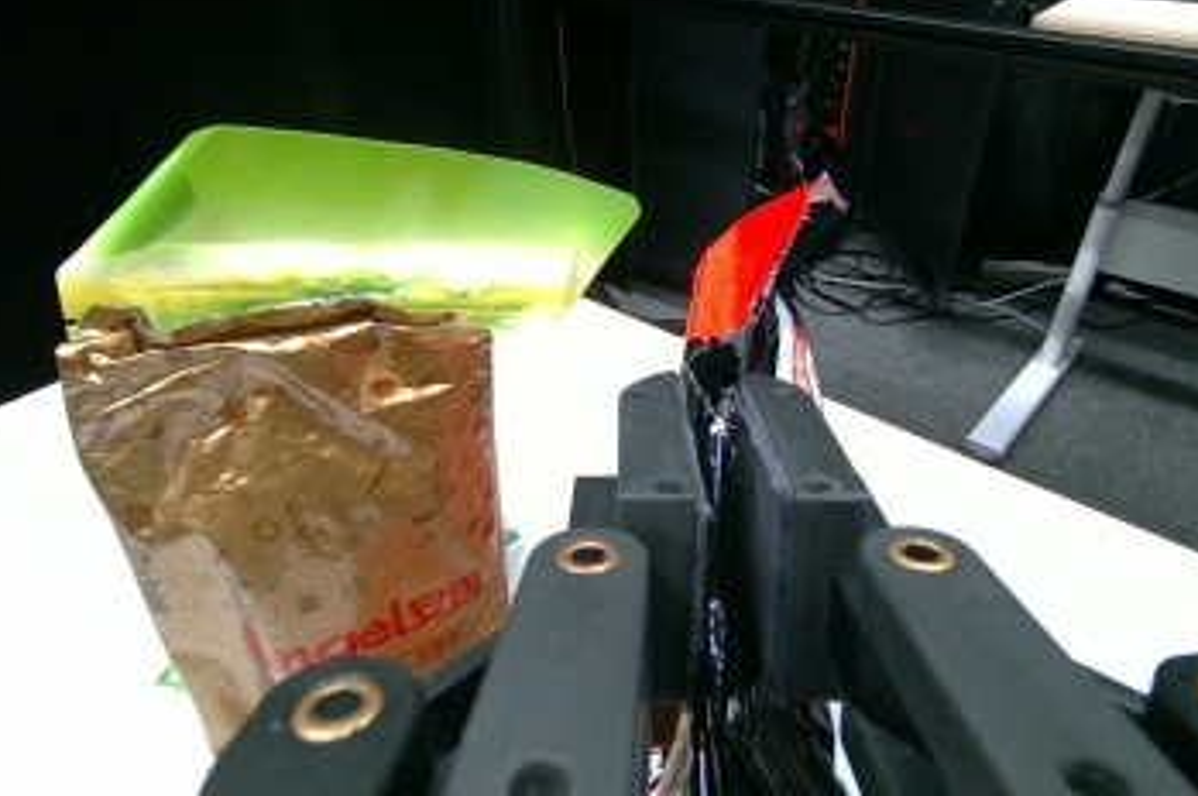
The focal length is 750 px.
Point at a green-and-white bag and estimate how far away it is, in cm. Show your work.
Location: (348, 224)
Opposite edges: (100, 229), (632, 223)
Span in pixels = sqrt((632 - 100)^2 + (229 - 223)^2) = 532 px
Physical span: about 14.8 cm
Distance = focal length * physical span / span in pixels = 750 * 14.8 / 532 = 20.9 cm
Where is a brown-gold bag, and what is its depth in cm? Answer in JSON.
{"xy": [286, 506], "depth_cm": 16.3}
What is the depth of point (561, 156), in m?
1.46
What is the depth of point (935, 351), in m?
1.65
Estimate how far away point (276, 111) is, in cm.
109.9
